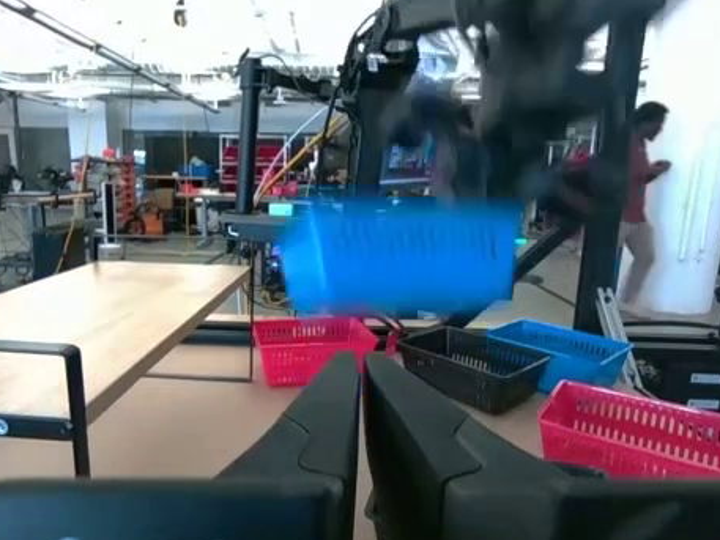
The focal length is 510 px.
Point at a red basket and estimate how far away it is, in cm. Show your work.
Pixel: (290, 359)
Edges: (261, 353), (373, 349)
Size in the image = √((373 - 261)² + (353 - 349)²) = 112 px
Real size ≈ 14.6 cm
Depth = focal length × real size / size in the image = 510 × 14.6 / 112 = 66.5 cm
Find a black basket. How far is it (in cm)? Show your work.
Pixel: (501, 383)
Edges: (401, 348), (537, 389)
Size in the image = √((537 - 401)² + (389 - 348)²) = 142 px
Real size ≈ 16.9 cm
Depth = focal length × real size / size in the image = 510 × 16.9 / 142 = 60.7 cm
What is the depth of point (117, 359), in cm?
33.4
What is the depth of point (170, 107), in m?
4.04
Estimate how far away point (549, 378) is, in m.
0.63
